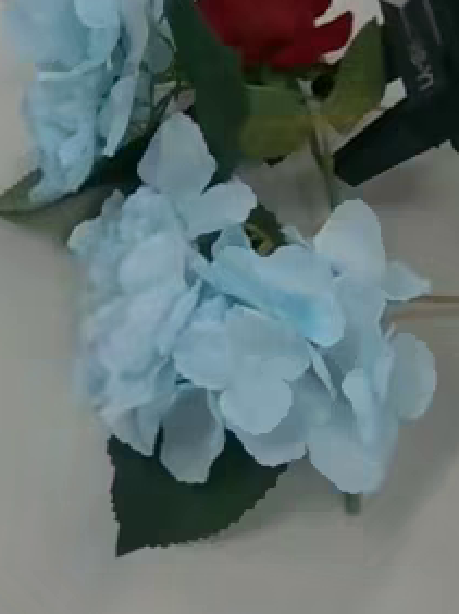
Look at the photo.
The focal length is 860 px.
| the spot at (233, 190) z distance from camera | 33.3 cm |
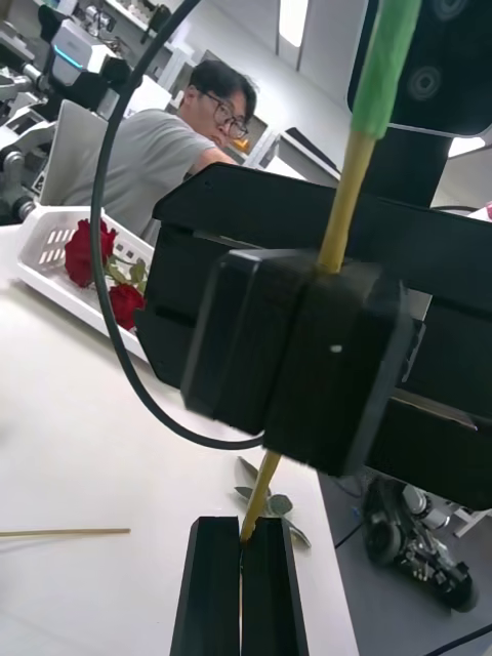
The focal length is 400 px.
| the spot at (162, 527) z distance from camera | 40.7 cm |
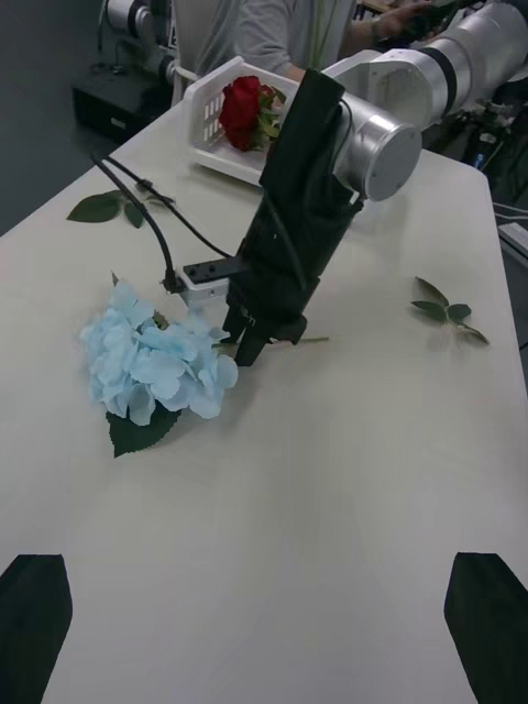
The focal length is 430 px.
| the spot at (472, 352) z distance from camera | 61.0 cm |
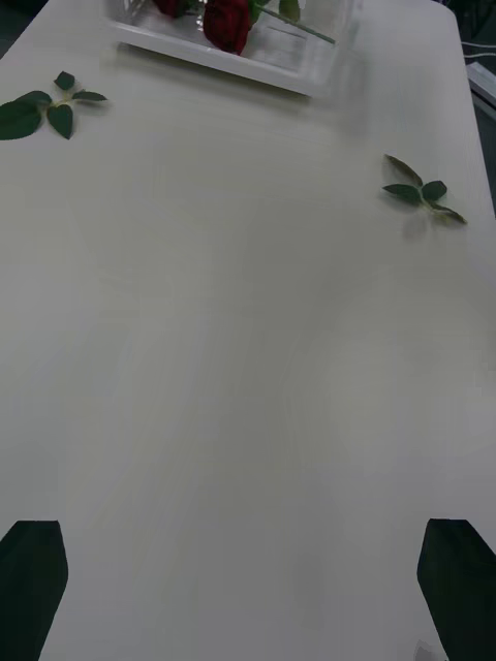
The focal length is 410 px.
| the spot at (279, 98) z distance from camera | 61.5 cm |
